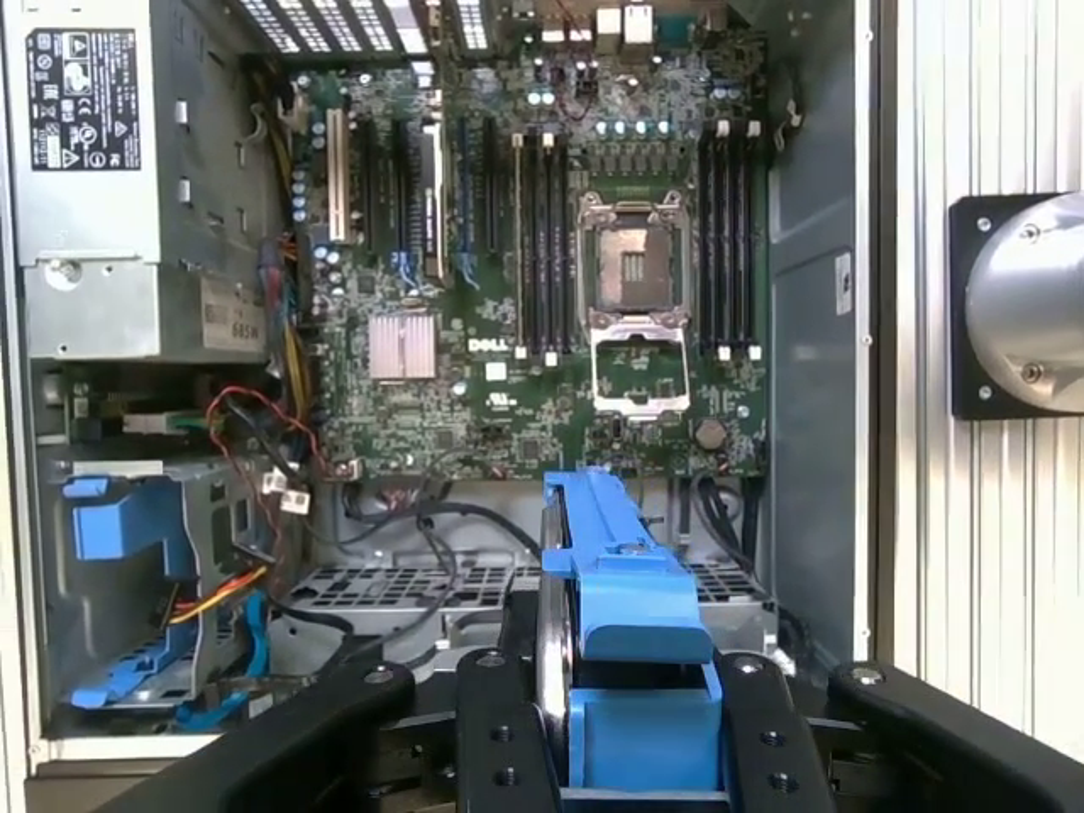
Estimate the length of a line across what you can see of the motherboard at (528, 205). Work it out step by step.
Physical size: about 29.9 cm
Edge pixels: (526, 41), (533, 476)
Apparent size = sqrt((533 - 526)^2 + (476 - 41)^2) = 435 px
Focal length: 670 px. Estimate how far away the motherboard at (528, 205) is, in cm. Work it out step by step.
Depth = focal length * physical size / apparent size = 670 * 29.9 / 435 = 46.1 cm
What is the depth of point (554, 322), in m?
0.466
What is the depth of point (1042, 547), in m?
0.499
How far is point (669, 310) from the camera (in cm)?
46.6
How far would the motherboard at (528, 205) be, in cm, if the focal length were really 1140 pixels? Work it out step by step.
Depth = focal length * physical size / apparent size = 1140 * 29.9 / 435 = 78.4 cm
